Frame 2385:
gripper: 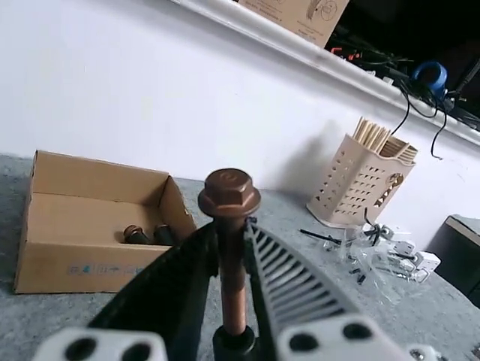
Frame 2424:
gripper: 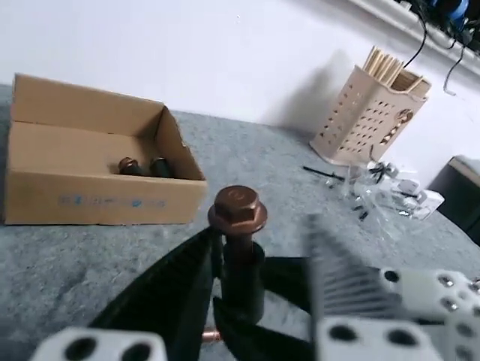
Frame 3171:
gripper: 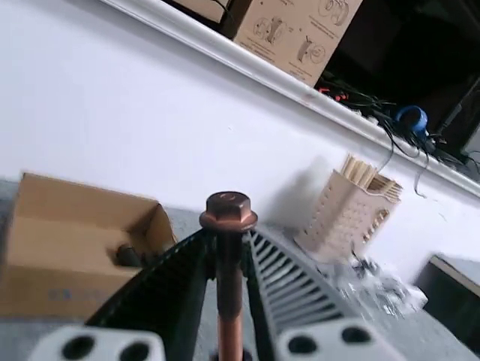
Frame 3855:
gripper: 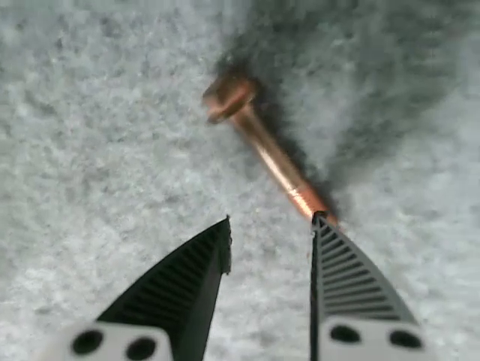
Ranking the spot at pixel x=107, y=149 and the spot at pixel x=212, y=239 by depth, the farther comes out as the spot at pixel x=107, y=149.
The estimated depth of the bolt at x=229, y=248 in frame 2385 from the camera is 4.7 inches.
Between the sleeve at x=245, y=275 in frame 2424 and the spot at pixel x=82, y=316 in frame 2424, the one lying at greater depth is the spot at pixel x=82, y=316 in frame 2424.
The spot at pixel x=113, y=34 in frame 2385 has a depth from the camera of 16.2 inches.
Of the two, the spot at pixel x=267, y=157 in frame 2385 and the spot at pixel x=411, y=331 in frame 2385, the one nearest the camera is the spot at pixel x=411, y=331 in frame 2385.
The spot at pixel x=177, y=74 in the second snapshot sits 18.9 inches from the camera.
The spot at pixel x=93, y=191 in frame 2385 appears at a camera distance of 15.8 inches.
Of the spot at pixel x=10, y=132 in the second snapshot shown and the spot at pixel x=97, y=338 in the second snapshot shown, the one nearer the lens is the spot at pixel x=97, y=338 in the second snapshot shown.
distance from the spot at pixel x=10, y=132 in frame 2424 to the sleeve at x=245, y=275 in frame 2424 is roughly 12.3 inches
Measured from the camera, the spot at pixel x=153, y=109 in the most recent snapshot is 5.1 inches away.
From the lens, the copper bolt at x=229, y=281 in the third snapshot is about 4.9 inches away.
